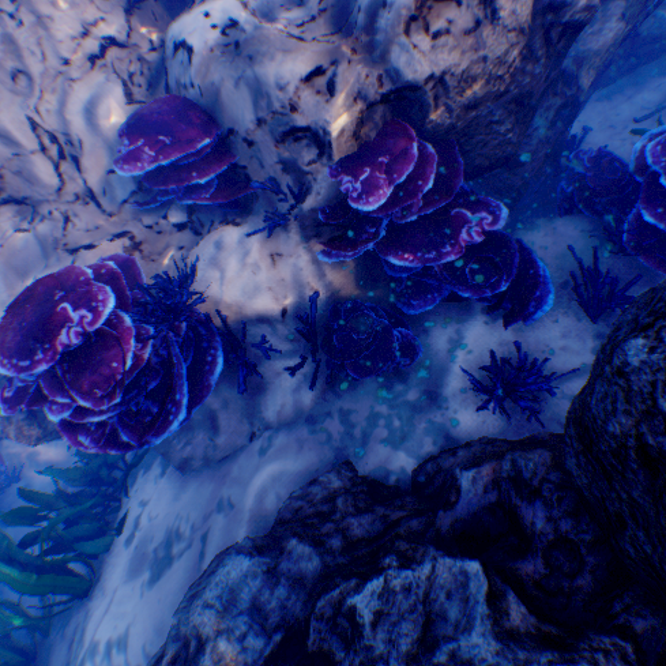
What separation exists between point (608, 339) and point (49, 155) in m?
4.95

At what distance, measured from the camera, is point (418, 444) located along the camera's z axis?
10.2 ft

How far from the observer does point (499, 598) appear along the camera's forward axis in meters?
2.11

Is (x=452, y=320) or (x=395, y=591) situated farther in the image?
(x=452, y=320)

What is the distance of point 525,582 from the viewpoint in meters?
2.19

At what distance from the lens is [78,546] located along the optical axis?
15.8 ft

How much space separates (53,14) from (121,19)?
565mm

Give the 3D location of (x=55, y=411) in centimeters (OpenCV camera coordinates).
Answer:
(-206, 58, 343)

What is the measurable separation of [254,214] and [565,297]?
2955mm

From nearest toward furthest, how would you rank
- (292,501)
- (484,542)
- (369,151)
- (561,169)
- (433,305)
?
1. (484,542)
2. (292,501)
3. (369,151)
4. (433,305)
5. (561,169)

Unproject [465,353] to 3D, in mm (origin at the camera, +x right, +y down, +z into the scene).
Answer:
(1106, 161, 3574)

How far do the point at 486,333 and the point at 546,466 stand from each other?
1.49 meters

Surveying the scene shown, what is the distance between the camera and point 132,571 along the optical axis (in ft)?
13.4

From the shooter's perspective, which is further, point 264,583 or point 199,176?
point 199,176

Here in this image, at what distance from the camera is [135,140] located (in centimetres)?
388

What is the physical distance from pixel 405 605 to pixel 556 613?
2.35 feet

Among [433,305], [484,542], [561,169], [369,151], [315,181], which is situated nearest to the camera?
[484,542]

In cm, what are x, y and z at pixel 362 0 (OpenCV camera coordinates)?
(23, -256, 318)

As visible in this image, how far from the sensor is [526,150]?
426 centimetres

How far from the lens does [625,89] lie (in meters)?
5.85

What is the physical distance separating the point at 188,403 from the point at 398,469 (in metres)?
1.53

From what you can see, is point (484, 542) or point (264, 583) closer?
point (484, 542)

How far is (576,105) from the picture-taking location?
4.26 meters
